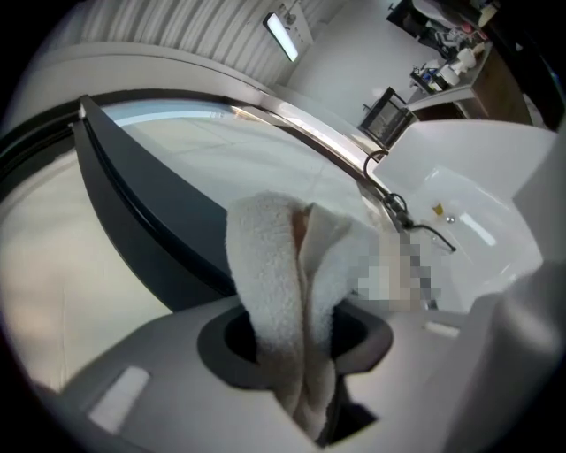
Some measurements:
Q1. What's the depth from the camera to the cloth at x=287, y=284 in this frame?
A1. 7.0 cm.

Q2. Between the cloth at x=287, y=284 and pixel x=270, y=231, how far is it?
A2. 3.1 cm.

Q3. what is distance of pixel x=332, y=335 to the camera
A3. 7.3 cm.

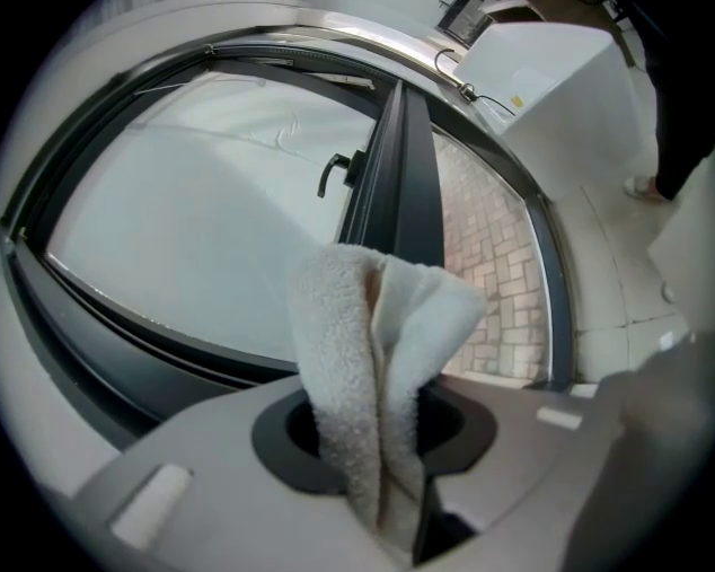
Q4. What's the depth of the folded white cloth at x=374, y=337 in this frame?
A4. 8.1 cm.

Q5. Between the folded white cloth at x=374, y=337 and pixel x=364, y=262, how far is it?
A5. 3.8 cm.

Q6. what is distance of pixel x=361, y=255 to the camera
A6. 8.6 cm.

